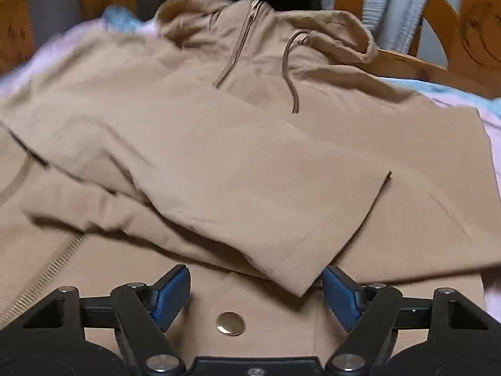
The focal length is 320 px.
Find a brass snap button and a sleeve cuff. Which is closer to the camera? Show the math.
Brass snap button: pixel (230, 323), depth ~ 15.6 cm
Sleeve cuff: pixel (332, 237), depth ~ 19.0 cm
Compare the depths: 15.6 < 19.0
Closer to the camera: brass snap button
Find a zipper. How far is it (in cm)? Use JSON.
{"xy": [44, 271], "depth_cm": 17.1}
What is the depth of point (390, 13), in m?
0.693
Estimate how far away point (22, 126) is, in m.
0.276
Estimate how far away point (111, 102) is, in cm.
32.5
